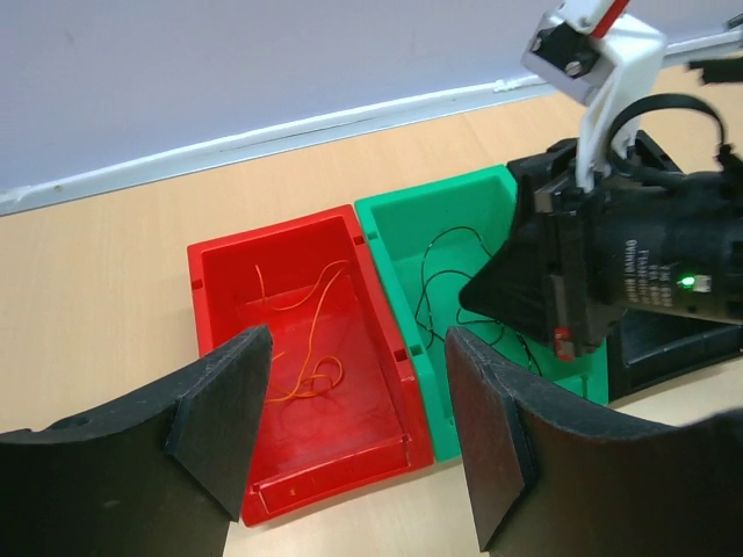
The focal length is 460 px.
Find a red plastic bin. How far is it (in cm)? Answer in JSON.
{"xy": [350, 438], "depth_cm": 31.2}
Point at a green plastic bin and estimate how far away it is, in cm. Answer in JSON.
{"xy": [401, 221], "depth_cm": 34.4}
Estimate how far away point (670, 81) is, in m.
0.507
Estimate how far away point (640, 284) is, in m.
0.199
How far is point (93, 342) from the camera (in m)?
0.362
